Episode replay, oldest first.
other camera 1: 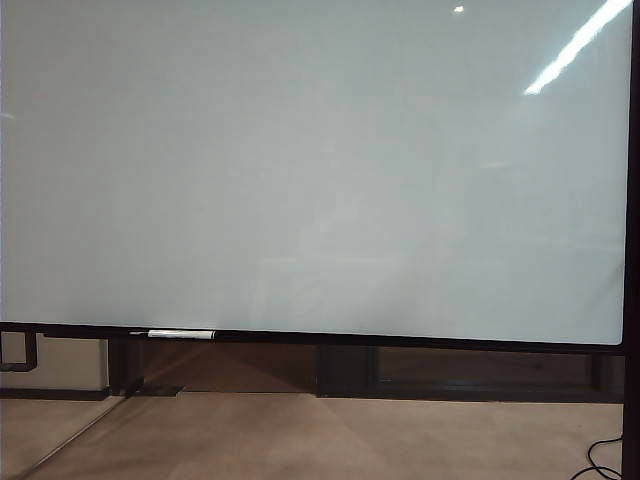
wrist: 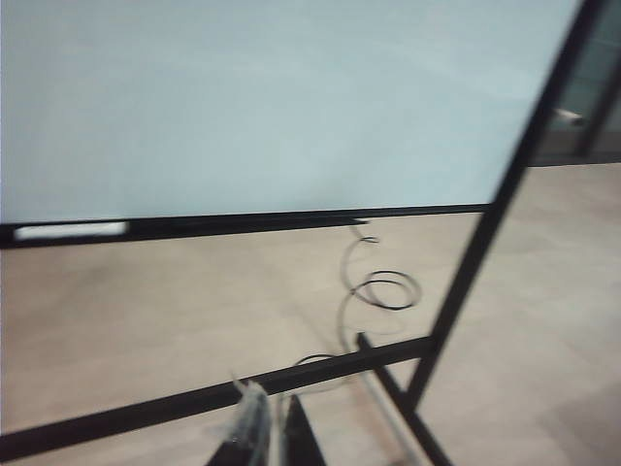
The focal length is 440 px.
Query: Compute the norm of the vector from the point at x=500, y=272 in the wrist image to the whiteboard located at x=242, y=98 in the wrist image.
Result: 169.1 cm or so.
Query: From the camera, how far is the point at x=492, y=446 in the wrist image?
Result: It's 115.3 cm away.
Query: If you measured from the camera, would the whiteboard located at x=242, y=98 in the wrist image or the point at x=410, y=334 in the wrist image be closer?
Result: The whiteboard located at x=242, y=98 in the wrist image, it seems.
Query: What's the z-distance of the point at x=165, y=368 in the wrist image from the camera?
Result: About 120.1 cm.
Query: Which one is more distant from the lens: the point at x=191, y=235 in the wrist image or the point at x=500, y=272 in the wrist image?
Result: Looks like the point at x=500, y=272 in the wrist image.
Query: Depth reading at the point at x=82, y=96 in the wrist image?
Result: The camera is 45.2 cm from the point at x=82, y=96 in the wrist image.
